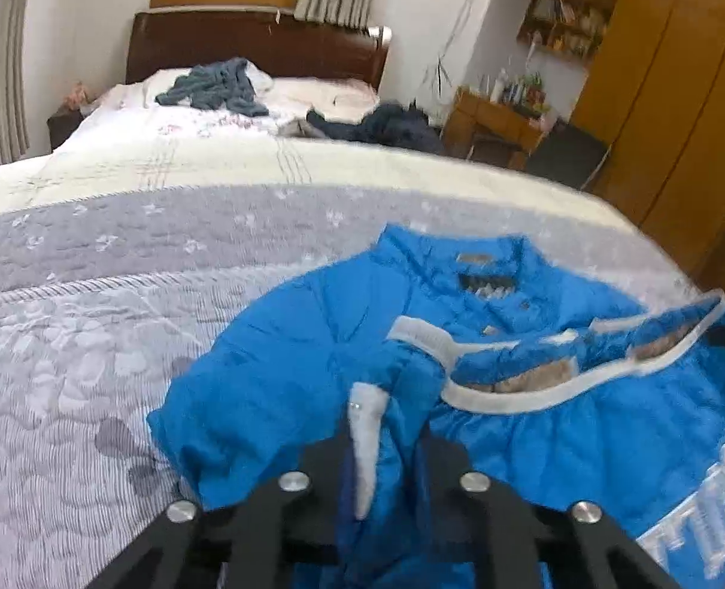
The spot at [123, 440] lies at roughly 15 cm from the camera.
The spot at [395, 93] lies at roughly 251 cm from the camera.
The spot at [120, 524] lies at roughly 12 cm from the camera.
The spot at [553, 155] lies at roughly 167 cm from the camera.
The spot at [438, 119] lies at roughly 273 cm from the camera.
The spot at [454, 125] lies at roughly 264 cm from the camera.
